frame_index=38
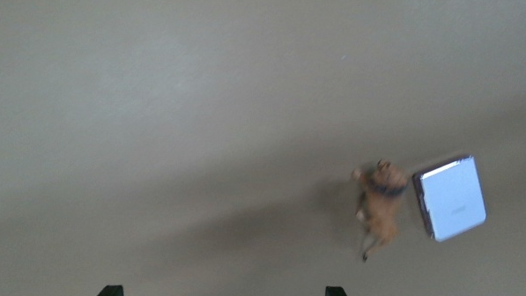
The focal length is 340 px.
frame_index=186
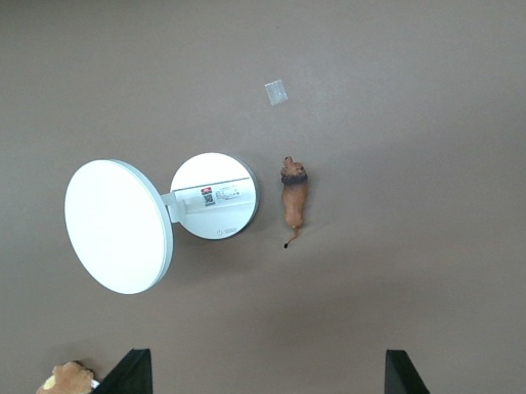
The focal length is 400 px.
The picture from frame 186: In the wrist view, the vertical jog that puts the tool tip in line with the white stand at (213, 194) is 5 cm up.
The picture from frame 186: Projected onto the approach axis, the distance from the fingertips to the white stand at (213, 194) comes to 38 cm.
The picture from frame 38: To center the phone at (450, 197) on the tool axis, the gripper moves 25 cm to the right and 0 cm up.
